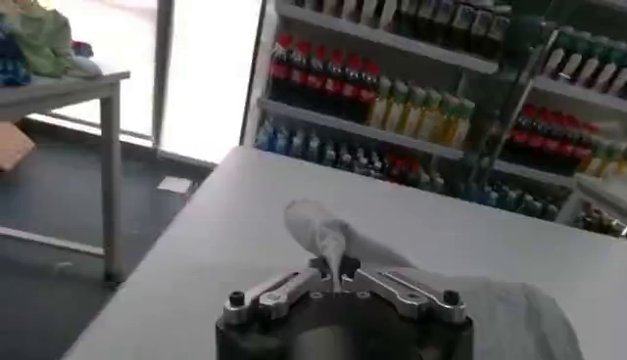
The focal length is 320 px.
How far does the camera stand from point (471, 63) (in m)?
1.255

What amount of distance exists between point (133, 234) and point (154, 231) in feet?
0.292

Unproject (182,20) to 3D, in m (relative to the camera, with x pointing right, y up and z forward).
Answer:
(-0.718, 0.897, 1.750)

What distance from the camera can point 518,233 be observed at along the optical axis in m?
0.569

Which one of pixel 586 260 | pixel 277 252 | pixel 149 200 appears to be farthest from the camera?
pixel 149 200

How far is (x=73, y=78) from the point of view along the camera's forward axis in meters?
0.723

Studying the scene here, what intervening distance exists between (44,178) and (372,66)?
5.742 ft

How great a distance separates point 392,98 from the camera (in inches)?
51.79

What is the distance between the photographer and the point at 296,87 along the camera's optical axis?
129.5cm

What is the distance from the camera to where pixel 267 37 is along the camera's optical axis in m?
1.274

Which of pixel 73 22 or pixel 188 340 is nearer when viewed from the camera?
pixel 188 340

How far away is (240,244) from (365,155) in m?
1.213

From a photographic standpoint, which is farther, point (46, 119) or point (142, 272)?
point (46, 119)

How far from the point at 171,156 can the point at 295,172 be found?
68.49 inches

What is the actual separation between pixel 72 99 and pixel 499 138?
1.350 metres

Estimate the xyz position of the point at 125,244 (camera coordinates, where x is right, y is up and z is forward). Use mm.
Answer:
(-833, -264, 1419)

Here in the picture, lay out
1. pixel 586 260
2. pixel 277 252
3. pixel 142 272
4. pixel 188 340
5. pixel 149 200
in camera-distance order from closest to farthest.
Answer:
pixel 188 340 → pixel 142 272 → pixel 277 252 → pixel 586 260 → pixel 149 200

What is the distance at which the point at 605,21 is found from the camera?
1354mm

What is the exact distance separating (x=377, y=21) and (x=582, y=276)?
1.086 metres

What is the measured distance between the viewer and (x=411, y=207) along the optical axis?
1.809 feet

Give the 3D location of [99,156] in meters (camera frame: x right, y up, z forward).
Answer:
(-1.348, 0.178, 2.011)

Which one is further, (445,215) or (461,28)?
(461,28)

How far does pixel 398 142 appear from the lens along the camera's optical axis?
135.3cm
